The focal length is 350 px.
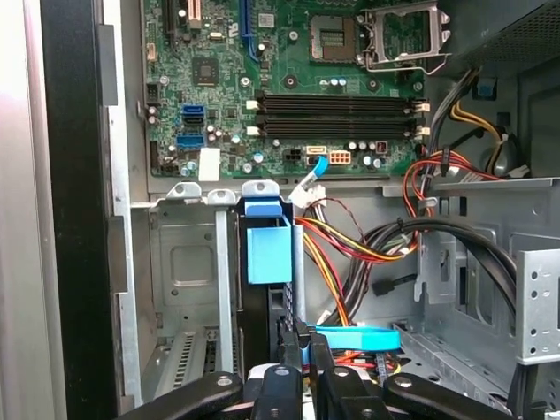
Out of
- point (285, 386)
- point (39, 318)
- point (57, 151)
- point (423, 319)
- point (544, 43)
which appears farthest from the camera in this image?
point (423, 319)

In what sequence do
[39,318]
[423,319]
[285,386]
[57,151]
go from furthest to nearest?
[423,319]
[39,318]
[57,151]
[285,386]

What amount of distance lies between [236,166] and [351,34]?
154mm

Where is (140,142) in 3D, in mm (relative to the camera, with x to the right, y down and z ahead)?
(-110, -53, 276)

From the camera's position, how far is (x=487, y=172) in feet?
1.040

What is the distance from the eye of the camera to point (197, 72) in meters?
0.289

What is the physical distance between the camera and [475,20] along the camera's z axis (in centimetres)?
26.6

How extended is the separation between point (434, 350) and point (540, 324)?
0.122m

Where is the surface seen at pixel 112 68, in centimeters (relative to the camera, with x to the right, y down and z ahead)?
(-6.7, -5.7, 14.0)

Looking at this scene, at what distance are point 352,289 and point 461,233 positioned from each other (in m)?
0.088

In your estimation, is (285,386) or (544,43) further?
(544,43)

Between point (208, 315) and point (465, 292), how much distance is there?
0.814 feet

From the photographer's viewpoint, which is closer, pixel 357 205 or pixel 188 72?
pixel 188 72

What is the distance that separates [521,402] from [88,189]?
251 millimetres

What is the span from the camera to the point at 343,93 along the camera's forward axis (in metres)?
0.309

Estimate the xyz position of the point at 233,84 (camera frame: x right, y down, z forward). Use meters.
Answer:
(-0.039, -0.105, 0.295)

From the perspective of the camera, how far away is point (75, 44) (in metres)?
0.131

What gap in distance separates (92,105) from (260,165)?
0.175 m

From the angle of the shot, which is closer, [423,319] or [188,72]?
[188,72]

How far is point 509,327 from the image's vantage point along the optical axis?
22.6 centimetres

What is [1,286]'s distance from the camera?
289 millimetres

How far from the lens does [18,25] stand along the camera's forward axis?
0.285 m

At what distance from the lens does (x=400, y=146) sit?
12.58 inches
